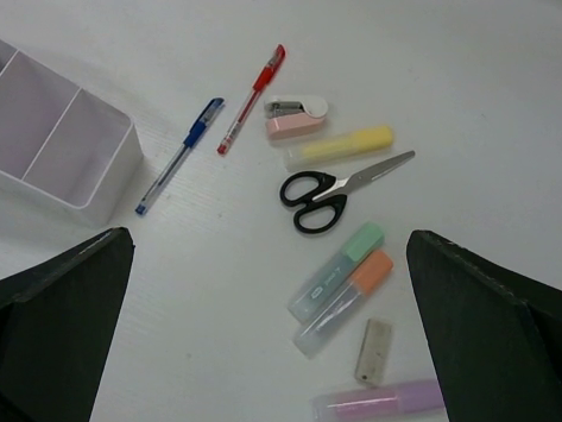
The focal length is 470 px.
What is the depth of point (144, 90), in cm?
49.7
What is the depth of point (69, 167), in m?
0.417
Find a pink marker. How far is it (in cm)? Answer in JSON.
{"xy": [343, 408], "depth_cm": 40.2}
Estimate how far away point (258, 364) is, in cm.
41.1
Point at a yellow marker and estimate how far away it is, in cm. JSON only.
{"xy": [372, 139], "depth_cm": 48.5}
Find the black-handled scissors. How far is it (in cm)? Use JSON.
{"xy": [330, 194], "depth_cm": 47.1}
